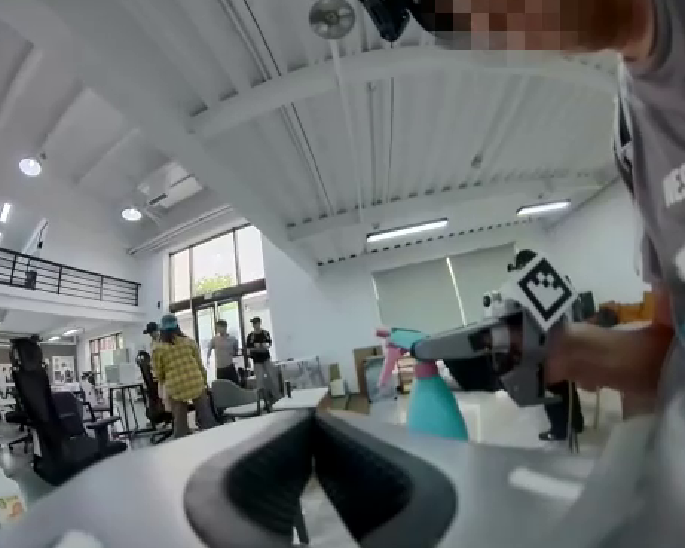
[INFO] the surface at <263, 407> depth estimate: 1.85 m.
[INFO] camera depth of the surface at <130, 288>: 5.09 m.
[INFO] the surface at <464, 196> minus the surface at <229, 383> depth: 1.31 m.
[INFO] Euclidean distance the surface at <416, 278> to the surface at <130, 288>: 8.16 m.
[INFO] the surface at <244, 382> depth: 3.83 m.
[INFO] greater camera distance (the surface at <424, 162>, the surface at <416, 278>): The surface at <416, 278>.
